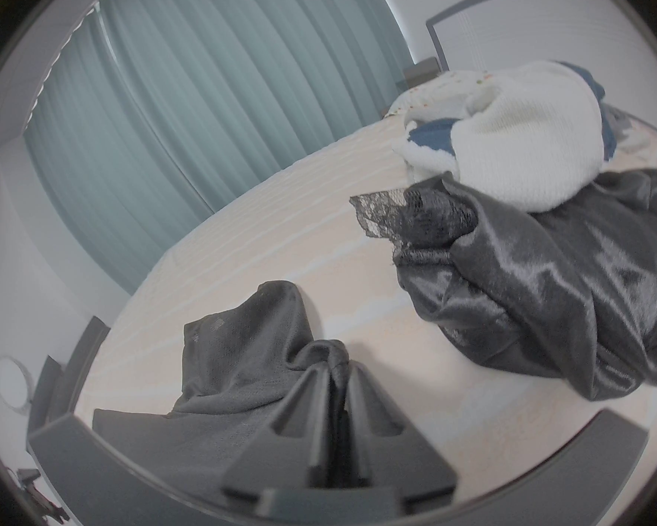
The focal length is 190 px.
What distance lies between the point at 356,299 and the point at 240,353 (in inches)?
3.71

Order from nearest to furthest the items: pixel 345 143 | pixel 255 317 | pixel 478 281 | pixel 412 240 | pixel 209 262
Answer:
pixel 478 281, pixel 412 240, pixel 255 317, pixel 209 262, pixel 345 143

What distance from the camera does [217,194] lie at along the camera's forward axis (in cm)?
122.2

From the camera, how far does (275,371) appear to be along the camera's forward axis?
0.107 metres

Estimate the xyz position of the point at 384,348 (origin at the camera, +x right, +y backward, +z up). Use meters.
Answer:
(0.032, -0.101, -0.049)

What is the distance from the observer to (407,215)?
0.276ft

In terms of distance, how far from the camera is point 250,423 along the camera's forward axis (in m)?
0.086

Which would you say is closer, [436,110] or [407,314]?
[407,314]

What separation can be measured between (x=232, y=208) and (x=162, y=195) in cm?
97.6

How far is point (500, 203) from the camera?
2.57 inches

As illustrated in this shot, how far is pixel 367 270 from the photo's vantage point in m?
0.150

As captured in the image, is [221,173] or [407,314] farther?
[221,173]

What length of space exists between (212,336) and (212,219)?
0.912 m

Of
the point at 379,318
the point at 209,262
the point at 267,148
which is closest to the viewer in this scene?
the point at 379,318

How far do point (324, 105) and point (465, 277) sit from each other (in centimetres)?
134.5

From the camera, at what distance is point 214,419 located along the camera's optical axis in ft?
0.301

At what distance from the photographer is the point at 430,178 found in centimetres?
11.1

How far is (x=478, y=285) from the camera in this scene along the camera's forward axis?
0.069m

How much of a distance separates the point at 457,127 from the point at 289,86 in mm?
1295

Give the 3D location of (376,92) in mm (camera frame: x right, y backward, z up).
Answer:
(310, -989, 1117)

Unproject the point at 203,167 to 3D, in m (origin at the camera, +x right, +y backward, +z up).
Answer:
(-0.855, -1.094, 0.648)

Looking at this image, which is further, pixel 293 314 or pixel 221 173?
pixel 221 173

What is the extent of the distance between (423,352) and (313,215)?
0.760ft
